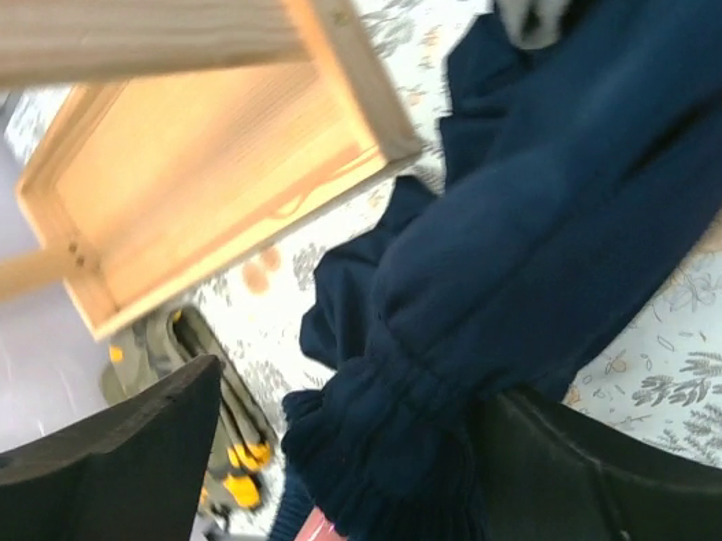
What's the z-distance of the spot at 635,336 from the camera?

35.8 centimeters

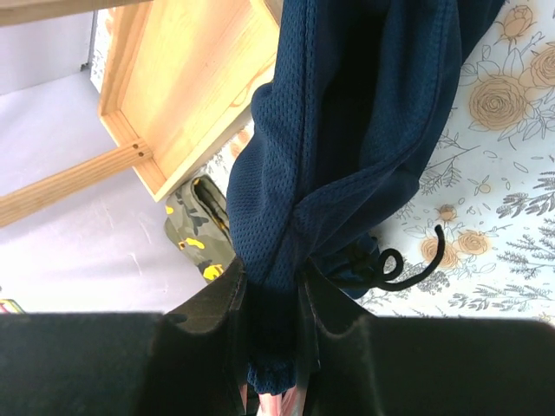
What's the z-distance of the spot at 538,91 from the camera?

24.4 centimeters

